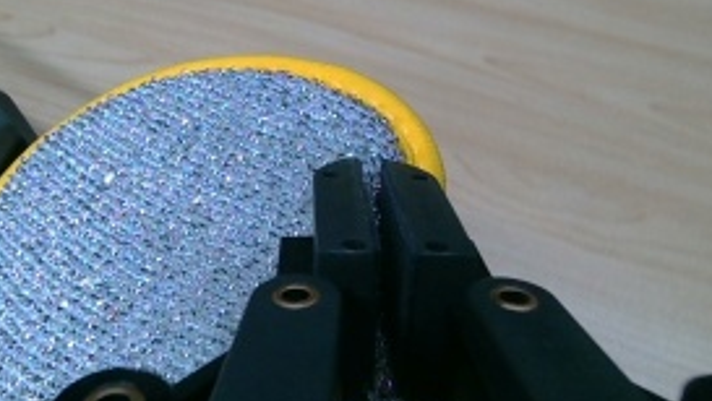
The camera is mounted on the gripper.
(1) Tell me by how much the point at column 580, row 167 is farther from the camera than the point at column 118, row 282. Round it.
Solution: Roughly 12 cm.
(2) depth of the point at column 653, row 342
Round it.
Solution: Roughly 20 cm.
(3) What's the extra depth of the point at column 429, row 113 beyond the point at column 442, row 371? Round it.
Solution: Roughly 17 cm.
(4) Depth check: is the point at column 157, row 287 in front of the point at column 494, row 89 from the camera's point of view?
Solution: Yes.
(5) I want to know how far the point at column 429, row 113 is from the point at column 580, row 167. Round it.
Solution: Roughly 7 cm.
